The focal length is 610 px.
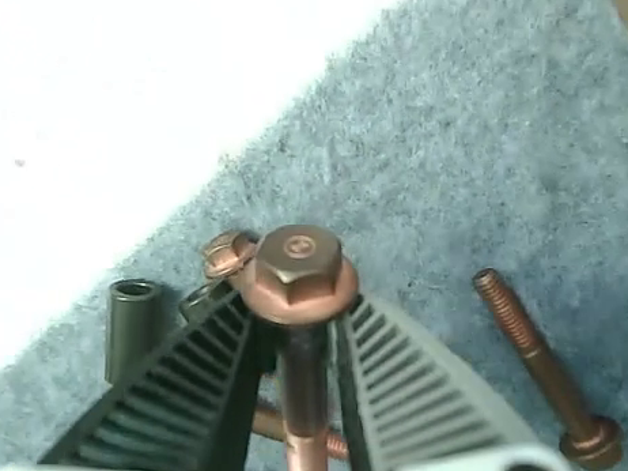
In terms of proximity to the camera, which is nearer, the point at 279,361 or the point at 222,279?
the point at 279,361

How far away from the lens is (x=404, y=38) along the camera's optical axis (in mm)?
186

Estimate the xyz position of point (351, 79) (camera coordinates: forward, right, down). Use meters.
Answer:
(0.191, 0.012, -0.049)

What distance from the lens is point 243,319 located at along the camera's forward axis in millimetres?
115

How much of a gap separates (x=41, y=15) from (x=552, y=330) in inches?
7.75

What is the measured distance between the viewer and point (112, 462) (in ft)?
0.27

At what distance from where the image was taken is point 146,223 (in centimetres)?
21.2

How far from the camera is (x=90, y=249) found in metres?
0.22

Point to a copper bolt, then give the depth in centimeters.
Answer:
[303, 274], 10.4 centimeters

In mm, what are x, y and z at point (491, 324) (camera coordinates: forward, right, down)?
(207, 59, 30)

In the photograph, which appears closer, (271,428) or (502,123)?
(502,123)

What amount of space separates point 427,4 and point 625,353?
0.13 metres

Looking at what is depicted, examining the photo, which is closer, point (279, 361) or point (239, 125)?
point (279, 361)

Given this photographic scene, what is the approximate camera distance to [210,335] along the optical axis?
109 mm

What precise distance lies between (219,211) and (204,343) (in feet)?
0.34

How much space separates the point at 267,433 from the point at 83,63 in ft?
0.46

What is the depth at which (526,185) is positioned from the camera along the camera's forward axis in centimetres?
19.3

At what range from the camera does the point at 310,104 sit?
0.639 ft
